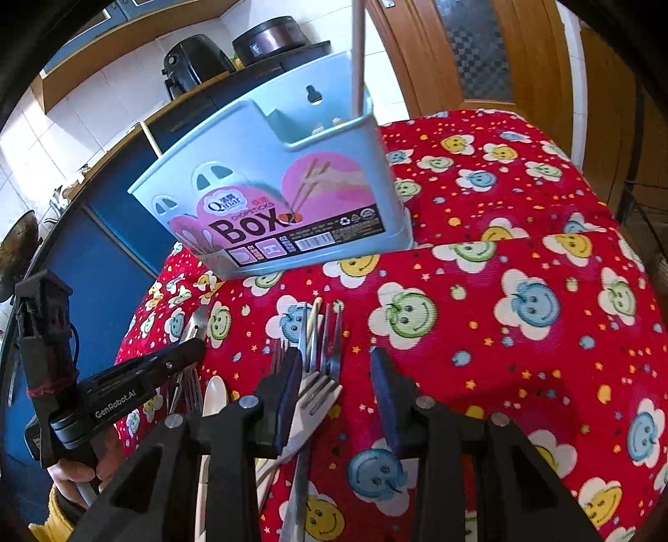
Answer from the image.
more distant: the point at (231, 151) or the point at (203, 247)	the point at (203, 247)
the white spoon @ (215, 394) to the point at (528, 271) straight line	21.5 centimetres
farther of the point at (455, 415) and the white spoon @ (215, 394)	the white spoon @ (215, 394)
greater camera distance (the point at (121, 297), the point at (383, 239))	the point at (121, 297)
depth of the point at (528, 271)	11.5 centimetres
